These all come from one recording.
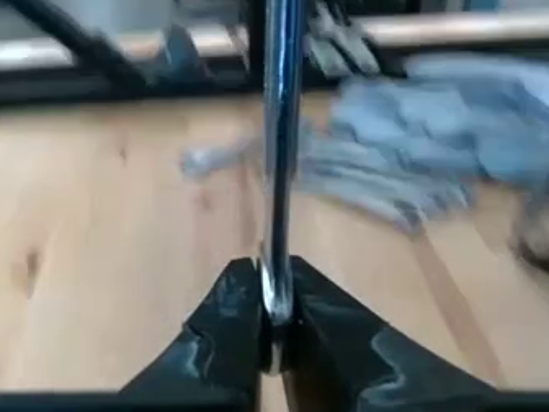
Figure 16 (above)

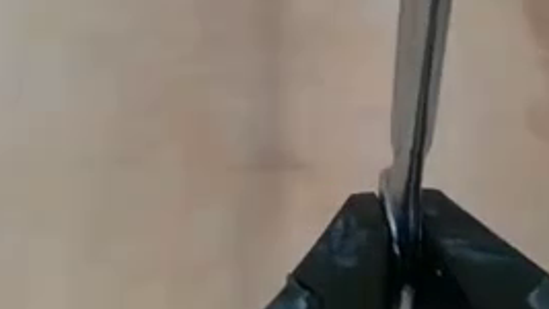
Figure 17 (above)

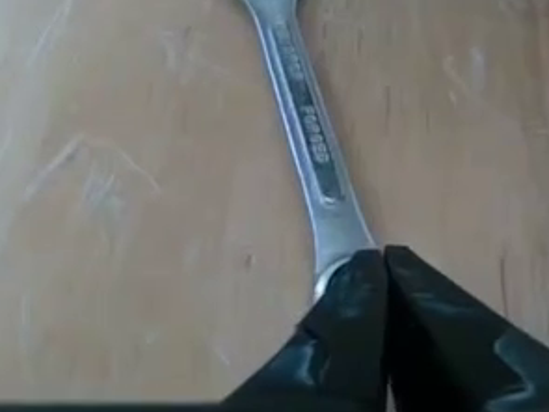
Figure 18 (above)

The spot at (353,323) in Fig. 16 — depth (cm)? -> ~8.0 centimetres.
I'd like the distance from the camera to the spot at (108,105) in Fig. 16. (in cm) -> ~47.5 centimetres.
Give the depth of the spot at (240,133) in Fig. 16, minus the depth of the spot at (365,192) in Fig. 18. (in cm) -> 30.7 centimetres.
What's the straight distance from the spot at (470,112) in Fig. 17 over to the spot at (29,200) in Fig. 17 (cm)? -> ~15.1 centimetres.
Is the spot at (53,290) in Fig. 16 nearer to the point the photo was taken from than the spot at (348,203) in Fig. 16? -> Yes.
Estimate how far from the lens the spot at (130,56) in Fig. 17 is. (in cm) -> ~25.3 centimetres.
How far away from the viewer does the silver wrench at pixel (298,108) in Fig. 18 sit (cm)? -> ~13.5 centimetres.
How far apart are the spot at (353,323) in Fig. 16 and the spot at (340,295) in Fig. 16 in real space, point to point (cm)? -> ~1.1 centimetres.
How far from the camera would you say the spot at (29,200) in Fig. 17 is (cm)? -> ~22.7 centimetres.
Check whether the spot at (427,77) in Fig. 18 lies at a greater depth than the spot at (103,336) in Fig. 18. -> Yes.
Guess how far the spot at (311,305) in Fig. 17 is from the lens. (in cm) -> ~7.0 centimetres.
